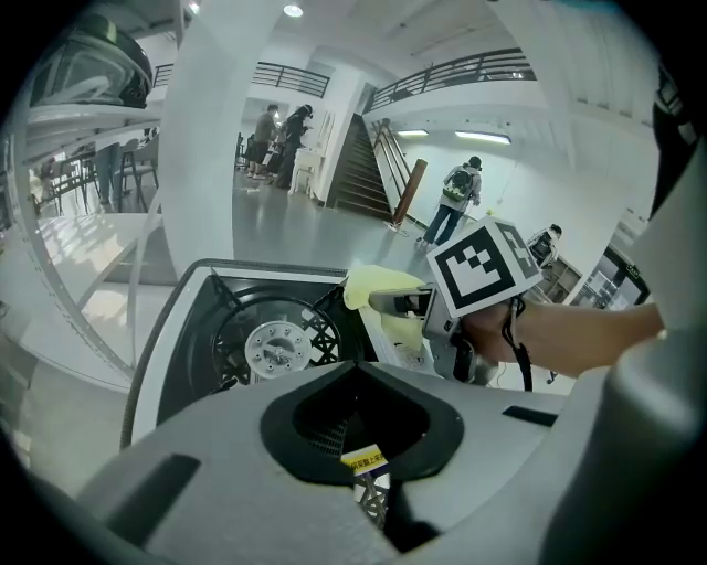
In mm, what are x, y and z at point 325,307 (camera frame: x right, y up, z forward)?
(-37, -37, 218)

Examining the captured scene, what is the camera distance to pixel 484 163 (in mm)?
2337

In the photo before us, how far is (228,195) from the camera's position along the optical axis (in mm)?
594

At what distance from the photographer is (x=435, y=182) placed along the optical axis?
322.5cm

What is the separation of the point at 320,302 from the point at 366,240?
75.06 inches

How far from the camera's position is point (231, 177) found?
56.2cm

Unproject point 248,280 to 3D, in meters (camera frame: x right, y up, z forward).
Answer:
(-0.146, -0.002, 0.209)

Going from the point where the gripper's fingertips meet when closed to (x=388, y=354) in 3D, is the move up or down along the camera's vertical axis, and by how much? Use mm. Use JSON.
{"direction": "down", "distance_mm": 38}

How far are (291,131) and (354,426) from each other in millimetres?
3507

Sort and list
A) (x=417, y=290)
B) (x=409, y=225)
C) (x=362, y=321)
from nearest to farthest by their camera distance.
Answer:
(x=417, y=290) < (x=362, y=321) < (x=409, y=225)

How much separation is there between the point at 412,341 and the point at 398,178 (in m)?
3.625

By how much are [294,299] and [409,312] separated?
146mm

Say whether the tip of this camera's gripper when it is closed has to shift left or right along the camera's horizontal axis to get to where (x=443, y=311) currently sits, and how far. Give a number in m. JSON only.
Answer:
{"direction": "right", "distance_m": 0.073}

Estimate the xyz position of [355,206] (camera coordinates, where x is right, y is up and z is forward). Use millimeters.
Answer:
(41, 1245, 2712)

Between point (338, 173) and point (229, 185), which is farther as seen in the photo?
point (338, 173)

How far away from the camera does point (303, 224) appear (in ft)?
6.069

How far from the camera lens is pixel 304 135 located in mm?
2337

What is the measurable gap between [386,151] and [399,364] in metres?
4.457

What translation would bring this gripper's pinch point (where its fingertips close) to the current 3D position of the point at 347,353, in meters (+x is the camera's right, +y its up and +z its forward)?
(-0.014, -0.031, 0.070)

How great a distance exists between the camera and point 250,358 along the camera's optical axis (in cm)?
13.6

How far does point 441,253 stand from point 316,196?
9.247 ft

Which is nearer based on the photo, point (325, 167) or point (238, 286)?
point (238, 286)

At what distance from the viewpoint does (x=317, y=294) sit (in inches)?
9.20

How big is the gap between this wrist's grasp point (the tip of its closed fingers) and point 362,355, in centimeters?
8.1

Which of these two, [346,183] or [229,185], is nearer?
[229,185]

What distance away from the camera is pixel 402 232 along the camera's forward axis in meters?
2.754

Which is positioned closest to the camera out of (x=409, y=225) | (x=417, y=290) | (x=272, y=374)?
(x=272, y=374)
